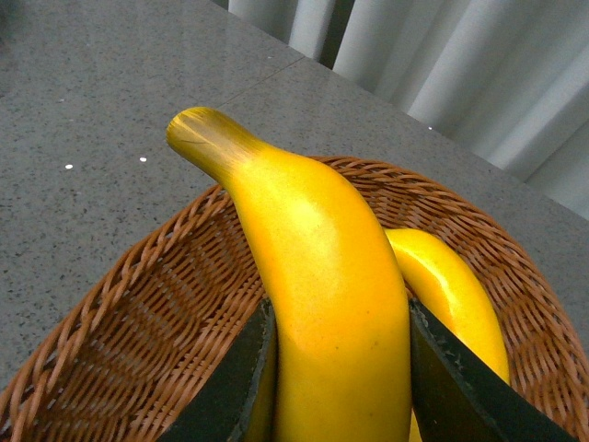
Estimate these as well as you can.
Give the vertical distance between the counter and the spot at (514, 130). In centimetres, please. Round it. 3 cm
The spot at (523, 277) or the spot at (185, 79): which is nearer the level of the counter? the spot at (185, 79)
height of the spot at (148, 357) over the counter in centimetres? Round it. 2 cm
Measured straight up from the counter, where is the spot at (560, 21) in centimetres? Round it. 14 cm
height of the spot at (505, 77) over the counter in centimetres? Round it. 7 cm
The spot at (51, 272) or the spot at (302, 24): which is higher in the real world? the spot at (302, 24)
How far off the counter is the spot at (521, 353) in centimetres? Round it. 4 cm
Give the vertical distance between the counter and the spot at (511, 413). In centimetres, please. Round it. 18 cm
